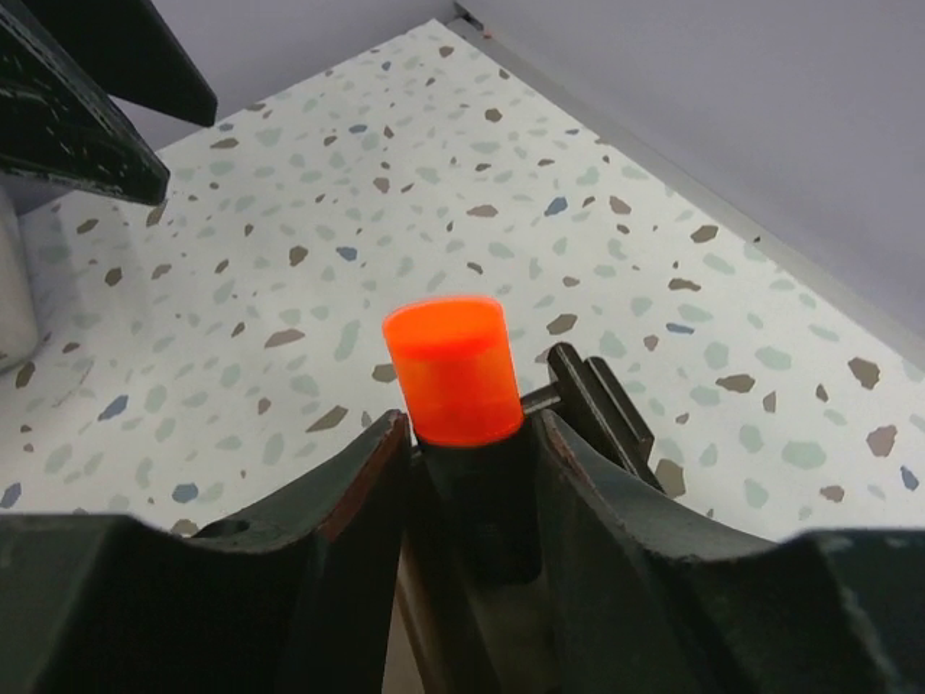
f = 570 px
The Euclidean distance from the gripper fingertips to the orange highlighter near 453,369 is 1 inch.
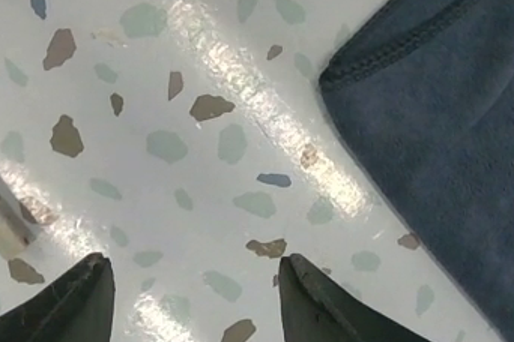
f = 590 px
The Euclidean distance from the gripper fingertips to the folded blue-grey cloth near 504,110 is 8 inches.
